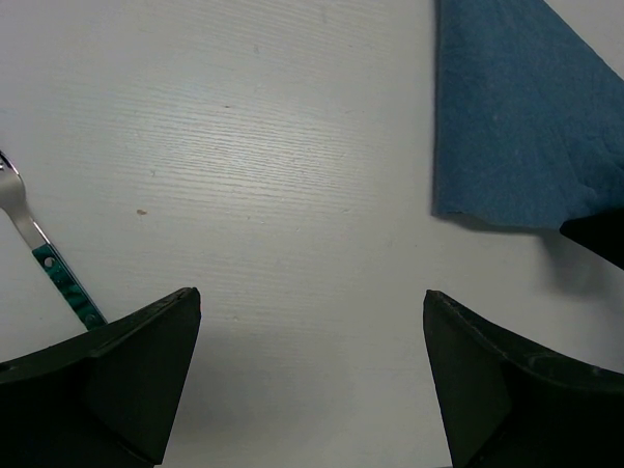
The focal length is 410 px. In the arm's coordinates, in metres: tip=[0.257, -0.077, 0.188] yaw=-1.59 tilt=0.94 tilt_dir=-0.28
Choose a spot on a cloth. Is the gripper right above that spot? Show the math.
Cloth: pixel (529, 124)
Spot straight below the gripper: (242, 276)
Gap right in the picture: about 0.269 m
Gap up in the picture: about 0.145 m
Picture right, in the arm's axes = (cos(yaw), sin(yaw)) = (cos(-1.59), sin(-1.59)) = (-0.019, -1.000)
Picture up, in the arm's axes = (-sin(yaw), cos(yaw)) = (1.000, -0.019)
Move = gap right * picture right + gap up * picture up = 0.269 * (-0.019, -1.000) + 0.145 * (1.000, -0.019) = (0.140, -0.272) m
Target = tip + move = (0.257, -0.077) + (0.140, -0.272) = (0.397, -0.349) m
Length of the move = sqrt(0.140^2 + (-0.272)^2) = 0.306 m
Lined up (within 0.02 m)? 0.306 >= 0.02, so no
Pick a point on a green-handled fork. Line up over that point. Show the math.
Green-handled fork: pixel (47, 258)
Spot straight below the gripper: (242, 276)
Gap right in the picture: about -0.132 m
Gap up in the picture: about 0.013 m
Picture right, in the arm's axes = (cos(yaw), sin(yaw)) = (cos(-1.59), sin(-1.59)) = (-0.019, -1.000)
Picture up, in the arm's axes = (-sin(yaw), cos(yaw)) = (1.000, -0.019)
Move = gap right * picture right + gap up * picture up = -0.132 * (-0.019, -1.000) + 0.013 * (1.000, -0.019) = (0.016, 0.132) m
Target = tip + move = (0.257, -0.077) + (0.016, 0.132) = (0.273, 0.055) m
Length of the move = sqrt(0.016^2 + 0.132^2) = 0.133 m
Lined up to begin with (within 0.02 m)? 0.133 >= 0.02, so no
